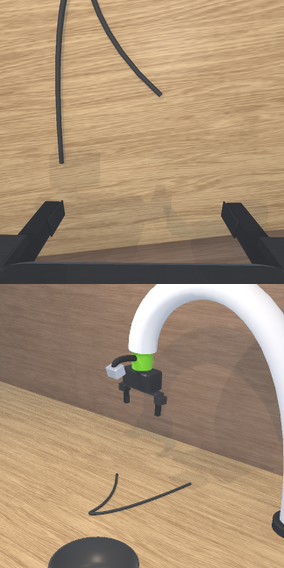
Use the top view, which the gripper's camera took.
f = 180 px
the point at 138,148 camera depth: 10.9 in
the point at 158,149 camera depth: 11.0 in
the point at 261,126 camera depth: 10.5 in
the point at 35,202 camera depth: 12.1 in
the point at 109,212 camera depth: 12.4 in
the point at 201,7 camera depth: 8.7 in
